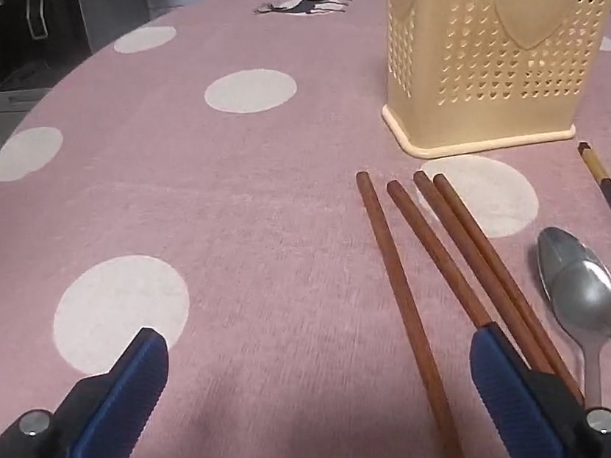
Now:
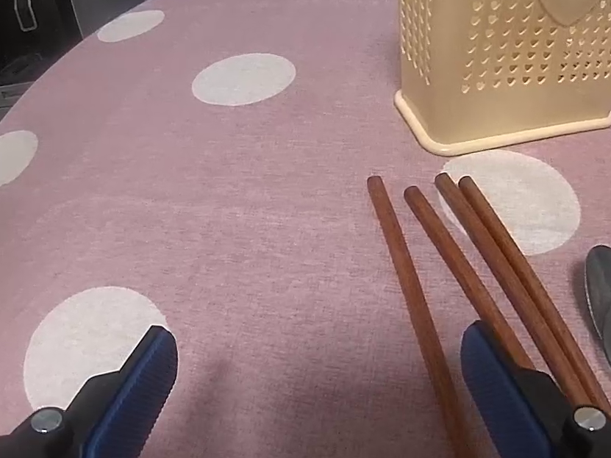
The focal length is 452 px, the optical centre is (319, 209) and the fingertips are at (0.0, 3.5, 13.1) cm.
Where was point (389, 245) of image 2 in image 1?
[373, 225]
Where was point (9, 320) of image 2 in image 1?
[40, 282]
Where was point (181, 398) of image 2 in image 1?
[189, 366]
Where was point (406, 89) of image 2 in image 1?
[391, 102]
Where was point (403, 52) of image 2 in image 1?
[390, 71]
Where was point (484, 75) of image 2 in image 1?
[456, 90]
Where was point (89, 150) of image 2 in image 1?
[112, 145]
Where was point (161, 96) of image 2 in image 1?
[176, 102]
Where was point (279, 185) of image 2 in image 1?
[282, 177]
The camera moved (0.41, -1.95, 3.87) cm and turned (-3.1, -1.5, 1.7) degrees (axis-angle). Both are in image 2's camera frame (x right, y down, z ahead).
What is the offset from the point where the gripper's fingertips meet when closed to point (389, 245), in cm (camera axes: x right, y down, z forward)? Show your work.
Match in image 1: (373, 225)
Lens distortion: small
Corrected for the turn = (373, 225) rotated by (3.1, 1.5, -1.7) degrees = (385, 199)
Disparity in y = 199 - 245 = -46 px
Pixels from centre = 199 - 209 = -10 px
Depth = (focal length * move down - pixels from centre * move ahead) / disparity = (452 * (-1.95) - (-10) * 3.87) / (-46) = (-881.4 - (-38.7)) / (-46) = -842.7 / (-46) = 18.3 cm
Right of the camera = (x - centre x) * depth / focal length = (389 - 319) * 18.3 / 452 = 2.8 cm
Down from the camera = (y - centre y) * depth / focal length = (245 - 209) * 18.3 / 452 = 1.5 cm
From the fingertips = (right, down, depth) - fingertips = (2.8, 1.5, 18.3) - (0.0, 3.5, 13.1) = (2.8, -2.0, 5.2) cm
Between the fingers? no
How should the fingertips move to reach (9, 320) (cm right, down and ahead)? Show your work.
Match in image 1: (40, 282)
Lens distortion: too large to triangulate
Depth by eye ≈ 16.9 cm
Right of the camera ≈ -14.4 cm
Down from the camera ≈ 5.1 cm
From the fingertips = (right, down, depth) - fingertips = (-14.4, 5.1, 16.9) - (0.0, 3.5, 13.1) = (-14.4, 1.6, 3.8) cm
Between the fingers? no
